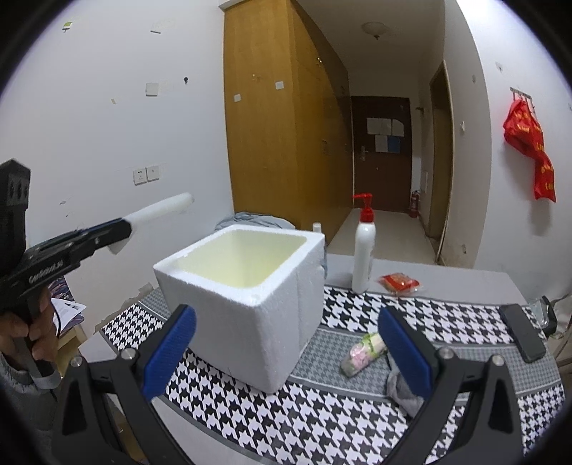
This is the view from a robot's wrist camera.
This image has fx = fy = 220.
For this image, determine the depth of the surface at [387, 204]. 3.61 m or so.
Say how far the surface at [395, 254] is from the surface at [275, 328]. They're about 2.29 m apart.
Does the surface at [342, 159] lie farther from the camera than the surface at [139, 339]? yes
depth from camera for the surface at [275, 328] Somewhere near 0.20 m.
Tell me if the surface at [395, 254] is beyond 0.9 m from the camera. yes
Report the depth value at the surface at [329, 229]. Its depth is about 2.43 m.
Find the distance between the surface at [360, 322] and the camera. Roughly 0.36 m from the viewpoint.
